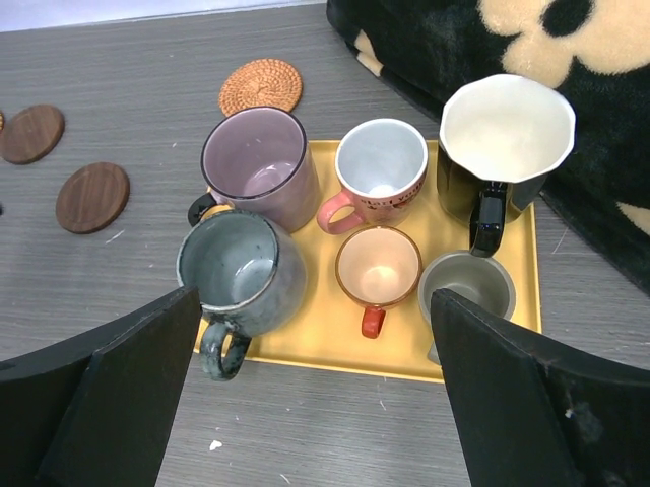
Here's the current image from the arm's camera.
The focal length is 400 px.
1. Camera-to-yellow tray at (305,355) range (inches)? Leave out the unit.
13.4
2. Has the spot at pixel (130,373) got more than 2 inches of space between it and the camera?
Yep
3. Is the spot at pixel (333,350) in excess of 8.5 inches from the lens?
Yep
